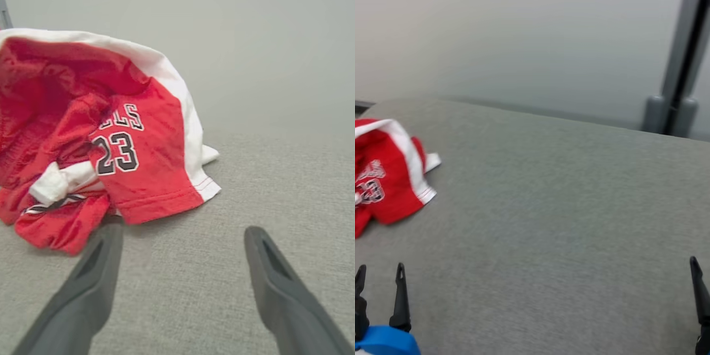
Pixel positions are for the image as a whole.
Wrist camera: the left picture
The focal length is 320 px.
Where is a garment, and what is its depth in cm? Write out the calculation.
Pixel: (88, 139)
Edges: (44, 30), (115, 212)
Span in pixels = √((115 − 44)² + (212 − 30)²) = 195 px
Actual span ≈ 13.7 cm
Distance = focal length × actual span ÷ span in pixels = 320 × 13.7 ÷ 195 = 22.5 cm
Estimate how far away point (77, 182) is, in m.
0.247
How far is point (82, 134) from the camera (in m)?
0.239
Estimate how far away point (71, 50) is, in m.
0.228
